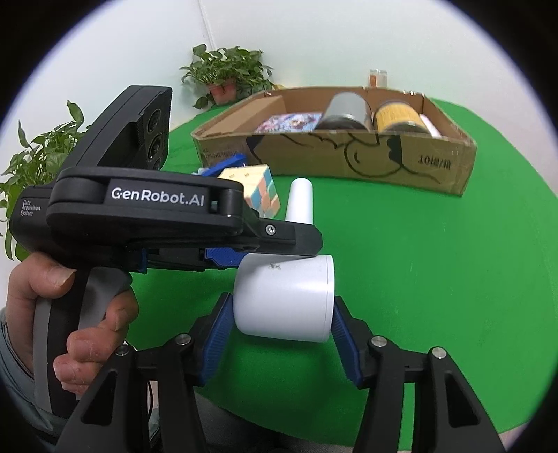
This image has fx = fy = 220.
Q1. Camera distance of the spot at pixel (349, 69)? Answer in inches.
A1. The spot at pixel (349, 69) has a depth from the camera of 30.2 in.

Q2. What's the camera depth reading for the spot at pixel (238, 169)? Answer in inches.
A2. The spot at pixel (238, 169) is at a depth of 9.0 in.

Q3. Camera-to-spot at pixel (279, 187) range? Answer in inches.
A3. In this image, the depth of the spot at pixel (279, 187) is roughly 11.4 in.

Q4. depth from camera for the spot at pixel (216, 237)
Answer in inches.
A4. The camera depth at the spot at pixel (216, 237) is 3.0 in.

Q5. Nearer to camera: the spot at pixel (163, 318), or the spot at pixel (375, 173)?
A5. Weighing the spot at pixel (163, 318) against the spot at pixel (375, 173) for camera distance, the nearer is the spot at pixel (163, 318).

Q6. From the camera, how far is the spot at pixel (295, 279)? Answer in inches.
A6. Relative to the camera, the spot at pixel (295, 279) sits at a depth of 4.3 in.

Q7. Between the spot at pixel (216, 237) and the spot at pixel (279, 187), what's the distance? Answer in inches.
A7. The real-world distance between the spot at pixel (216, 237) and the spot at pixel (279, 187) is approximately 8.8 in.

